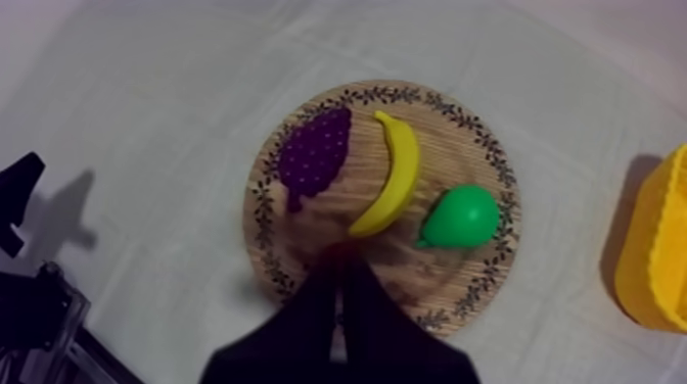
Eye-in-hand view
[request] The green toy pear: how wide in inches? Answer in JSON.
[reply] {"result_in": 2.8}
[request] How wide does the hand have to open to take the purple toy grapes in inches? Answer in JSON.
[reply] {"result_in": 2.6}
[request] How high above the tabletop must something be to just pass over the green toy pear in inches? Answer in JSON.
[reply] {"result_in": 2.3}
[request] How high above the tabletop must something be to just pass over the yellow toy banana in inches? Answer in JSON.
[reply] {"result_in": 1.5}
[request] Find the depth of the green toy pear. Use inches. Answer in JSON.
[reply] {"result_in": 14.8}
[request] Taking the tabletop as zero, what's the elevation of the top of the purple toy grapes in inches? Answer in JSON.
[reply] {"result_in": 2.0}
